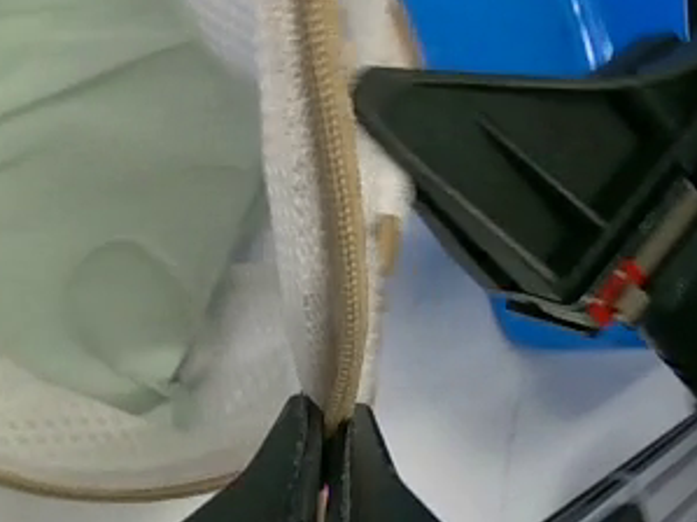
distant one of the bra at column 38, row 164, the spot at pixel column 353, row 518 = bra at column 38, row 164
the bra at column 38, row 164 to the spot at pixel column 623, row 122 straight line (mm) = 187
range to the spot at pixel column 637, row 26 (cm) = 71.3
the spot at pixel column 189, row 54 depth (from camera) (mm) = 298
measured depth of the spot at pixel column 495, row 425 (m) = 0.534
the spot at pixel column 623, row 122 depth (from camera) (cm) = 24.7
